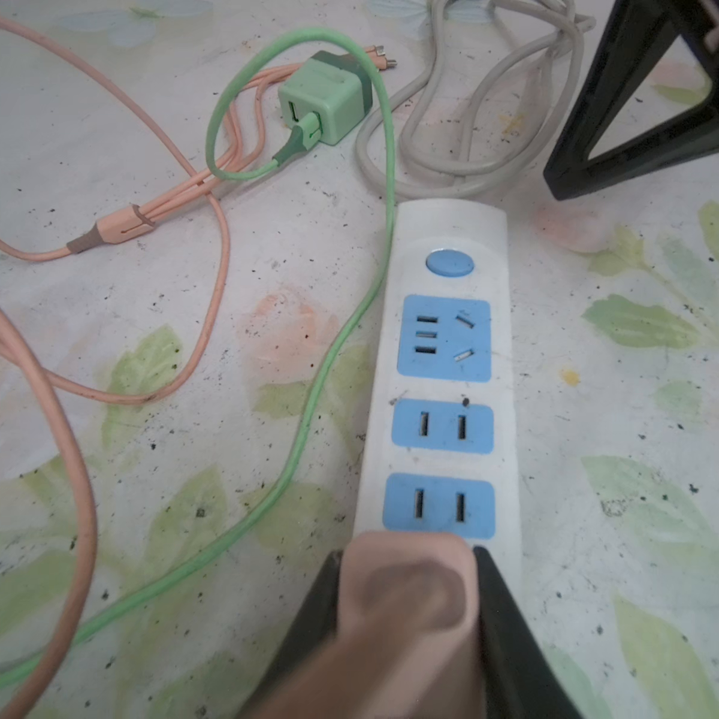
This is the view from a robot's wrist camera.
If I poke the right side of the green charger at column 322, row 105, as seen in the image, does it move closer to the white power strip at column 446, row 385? no
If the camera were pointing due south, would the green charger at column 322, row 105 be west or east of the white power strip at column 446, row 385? east
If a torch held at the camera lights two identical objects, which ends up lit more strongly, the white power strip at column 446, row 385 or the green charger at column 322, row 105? the white power strip
